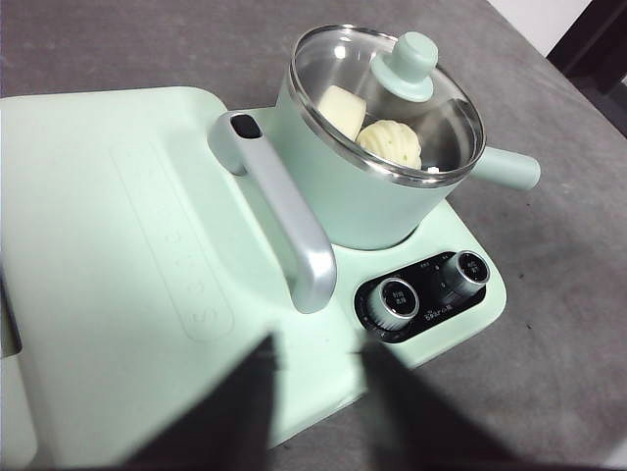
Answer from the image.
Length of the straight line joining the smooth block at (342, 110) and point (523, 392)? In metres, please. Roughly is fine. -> 0.29 m.
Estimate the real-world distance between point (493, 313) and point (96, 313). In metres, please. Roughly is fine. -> 0.29 m.
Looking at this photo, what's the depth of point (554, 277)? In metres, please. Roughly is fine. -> 0.51 m.
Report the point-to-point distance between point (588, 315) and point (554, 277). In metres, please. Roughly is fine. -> 0.05 m.
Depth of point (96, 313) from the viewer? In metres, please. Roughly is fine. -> 0.23 m.
